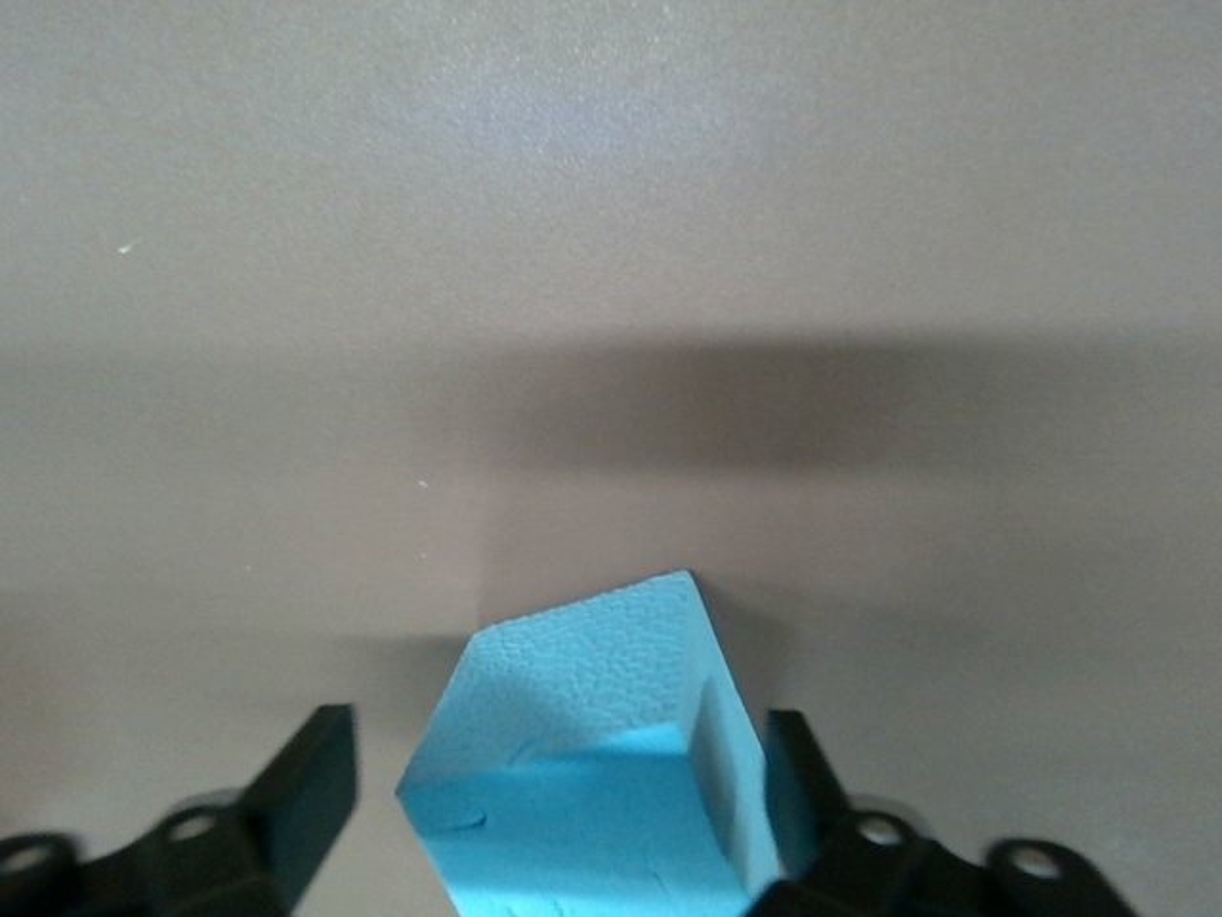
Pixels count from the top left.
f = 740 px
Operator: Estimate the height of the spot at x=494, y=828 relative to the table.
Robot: 59 millimeters
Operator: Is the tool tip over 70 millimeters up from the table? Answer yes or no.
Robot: no
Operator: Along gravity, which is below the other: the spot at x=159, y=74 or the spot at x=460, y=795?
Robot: the spot at x=159, y=74
